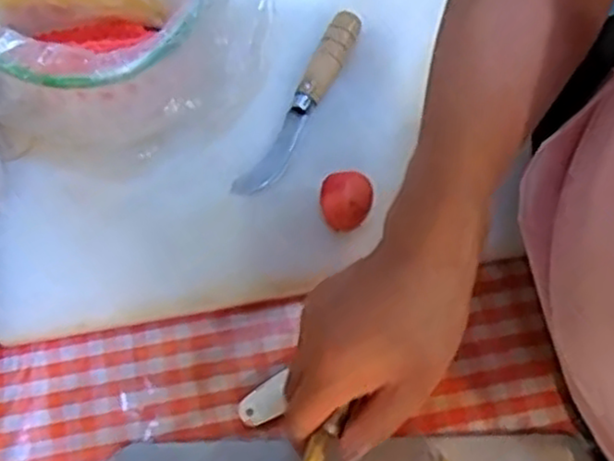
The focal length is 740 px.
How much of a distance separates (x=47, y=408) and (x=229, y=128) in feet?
0.85

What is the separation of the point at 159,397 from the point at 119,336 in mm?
57

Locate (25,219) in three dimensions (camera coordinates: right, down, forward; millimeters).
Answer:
(-213, -8, 540)

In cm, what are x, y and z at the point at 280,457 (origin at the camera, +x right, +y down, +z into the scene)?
(-2.0, 15.9, 52.6)

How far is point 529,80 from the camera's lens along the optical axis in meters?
0.41

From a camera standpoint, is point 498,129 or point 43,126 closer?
point 498,129

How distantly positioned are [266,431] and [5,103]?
30.0cm

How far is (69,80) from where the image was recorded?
18.83 inches

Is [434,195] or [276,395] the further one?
[276,395]

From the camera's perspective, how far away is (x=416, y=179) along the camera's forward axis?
16.75 inches

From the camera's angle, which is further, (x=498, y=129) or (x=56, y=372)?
(x=56, y=372)

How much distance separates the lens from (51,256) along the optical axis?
1.734ft

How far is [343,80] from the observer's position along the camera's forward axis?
2.007ft

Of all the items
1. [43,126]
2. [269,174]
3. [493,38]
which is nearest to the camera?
[493,38]

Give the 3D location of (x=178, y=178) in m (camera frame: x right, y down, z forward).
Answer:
(-0.100, -0.041, 0.562)

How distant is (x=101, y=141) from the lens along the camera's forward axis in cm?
54.2

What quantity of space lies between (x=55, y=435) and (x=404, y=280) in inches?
11.87

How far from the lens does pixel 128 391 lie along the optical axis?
0.55 meters

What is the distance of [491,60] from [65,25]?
327mm

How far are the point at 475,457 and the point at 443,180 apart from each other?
0.778 feet

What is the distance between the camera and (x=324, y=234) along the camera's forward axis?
0.58 m

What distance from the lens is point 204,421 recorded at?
54.7cm

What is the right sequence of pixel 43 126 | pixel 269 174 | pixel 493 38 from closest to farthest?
1. pixel 493 38
2. pixel 43 126
3. pixel 269 174
